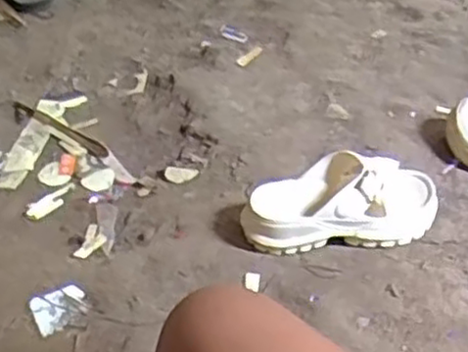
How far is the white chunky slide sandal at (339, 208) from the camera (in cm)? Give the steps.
Edges: (239, 214), (438, 201)
Real size ≈ 24.4 cm
Apparent size = √((438 − 239)² + (214 − 201)²) = 199 px
Focal length ≈ 750 px
Distance from the camera = focal length × real size / apparent size = 750 × 24.4 / 199 = 92.0 cm
